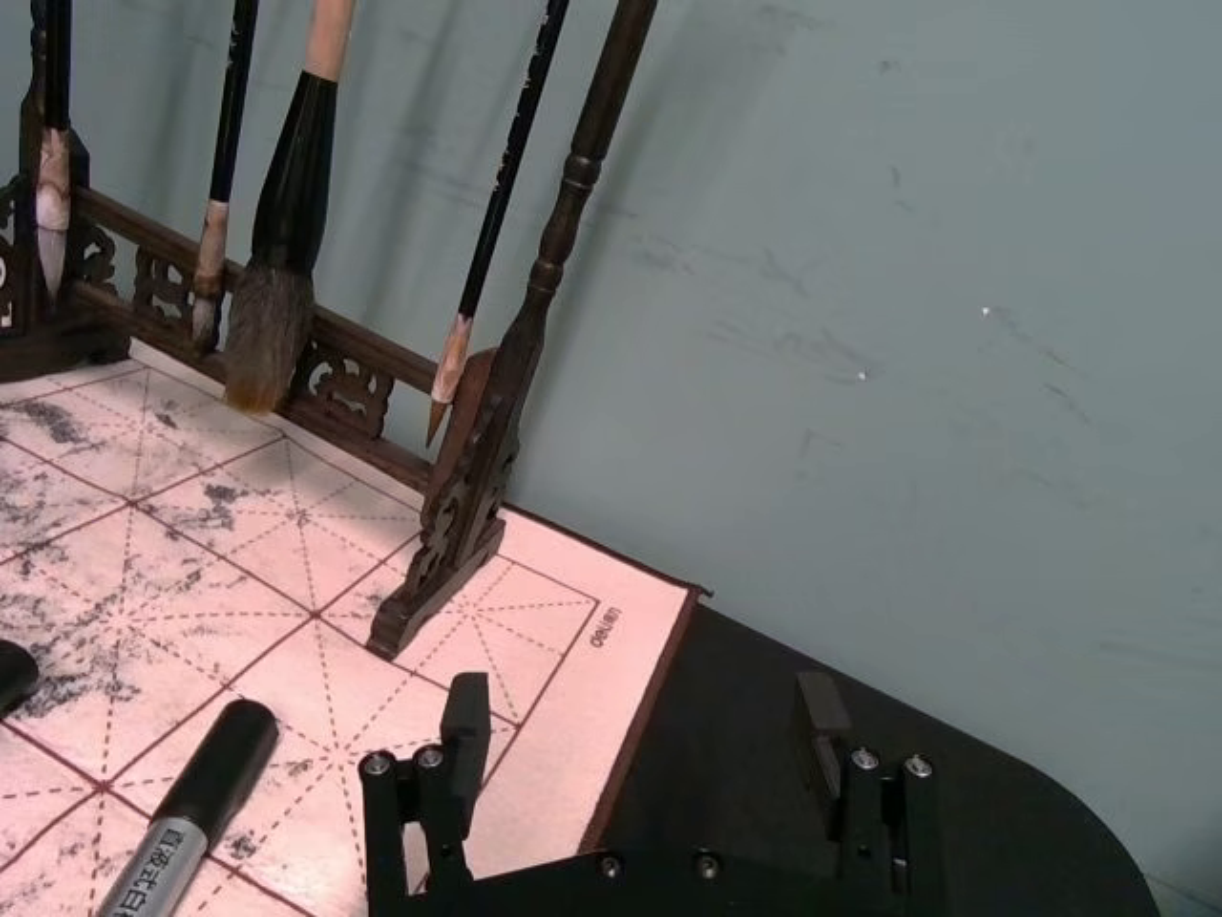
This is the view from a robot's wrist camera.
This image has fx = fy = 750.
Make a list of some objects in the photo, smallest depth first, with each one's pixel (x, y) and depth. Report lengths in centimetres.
black marker: [222, 772], 22.9 cm
calligraphy brush: [272, 312], 29.7 cm
calligraphy practice mat: [170, 554], 31.5 cm
calligraphy brush: [209, 270], 31.9 cm
calligraphy brush: [52, 207], 33.0 cm
dark wooden brush stand: [128, 274], 43.6 cm

